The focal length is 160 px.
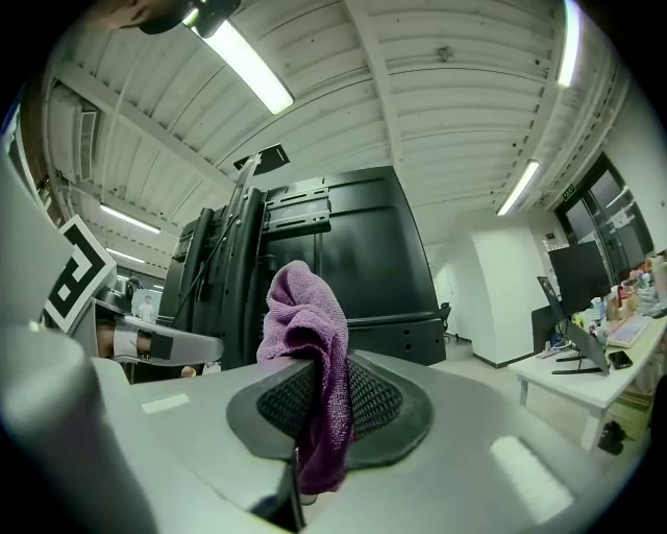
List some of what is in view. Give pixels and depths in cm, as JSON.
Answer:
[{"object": "screen", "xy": [354, 262], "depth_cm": 40.3}]

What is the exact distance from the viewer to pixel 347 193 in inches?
19.78

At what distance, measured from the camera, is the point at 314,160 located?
1639 millimetres

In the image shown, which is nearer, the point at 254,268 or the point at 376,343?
the point at 376,343

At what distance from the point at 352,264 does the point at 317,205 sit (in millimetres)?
175

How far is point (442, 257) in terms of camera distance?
3586 millimetres

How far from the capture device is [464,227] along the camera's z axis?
8.829 ft

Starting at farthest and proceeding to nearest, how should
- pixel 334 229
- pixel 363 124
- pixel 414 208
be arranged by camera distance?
pixel 414 208 → pixel 363 124 → pixel 334 229

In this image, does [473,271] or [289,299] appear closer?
[289,299]

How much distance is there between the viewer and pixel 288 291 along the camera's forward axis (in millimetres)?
128

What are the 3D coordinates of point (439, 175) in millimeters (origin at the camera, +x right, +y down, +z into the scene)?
(1448, -1279, 1753)

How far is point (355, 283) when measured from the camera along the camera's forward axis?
383 millimetres

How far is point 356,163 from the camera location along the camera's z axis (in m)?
1.705

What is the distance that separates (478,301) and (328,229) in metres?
3.493

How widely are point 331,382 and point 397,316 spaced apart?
10.87 inches

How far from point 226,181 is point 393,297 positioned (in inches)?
91.32

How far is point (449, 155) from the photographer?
4.794 feet

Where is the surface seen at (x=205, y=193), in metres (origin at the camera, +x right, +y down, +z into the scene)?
(-1.886, -1.106, 1.816)
